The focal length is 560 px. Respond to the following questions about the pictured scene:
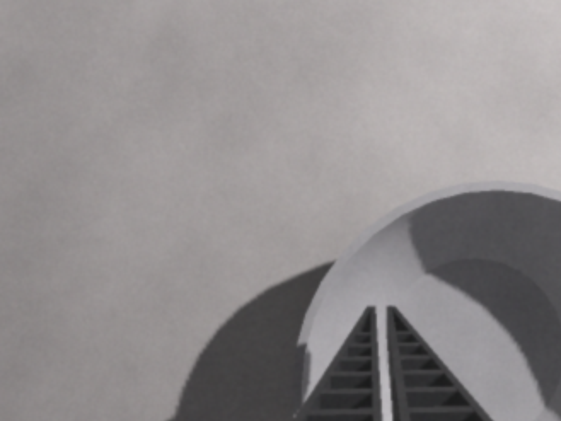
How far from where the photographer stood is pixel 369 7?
212 mm

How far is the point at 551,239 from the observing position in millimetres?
190

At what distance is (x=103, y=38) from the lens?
0.751 feet

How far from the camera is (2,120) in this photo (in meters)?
0.24

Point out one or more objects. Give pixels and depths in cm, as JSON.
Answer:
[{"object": "bowl", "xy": [532, 341], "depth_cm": 20.8}]

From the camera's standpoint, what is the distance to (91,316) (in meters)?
0.24

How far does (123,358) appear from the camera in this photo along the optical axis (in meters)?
0.23
